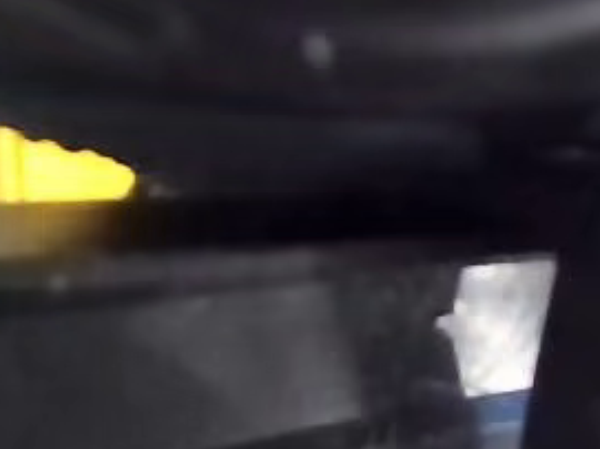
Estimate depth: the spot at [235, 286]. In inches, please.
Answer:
roughly 2.8 in
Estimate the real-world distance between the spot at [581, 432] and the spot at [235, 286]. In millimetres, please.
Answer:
roughly 41 mm
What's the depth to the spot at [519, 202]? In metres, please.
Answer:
roughly 0.064 m
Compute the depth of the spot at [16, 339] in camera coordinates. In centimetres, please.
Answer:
roughly 10.2 cm
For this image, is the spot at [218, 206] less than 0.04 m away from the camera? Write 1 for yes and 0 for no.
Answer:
0
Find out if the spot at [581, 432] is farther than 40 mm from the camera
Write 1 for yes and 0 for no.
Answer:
1
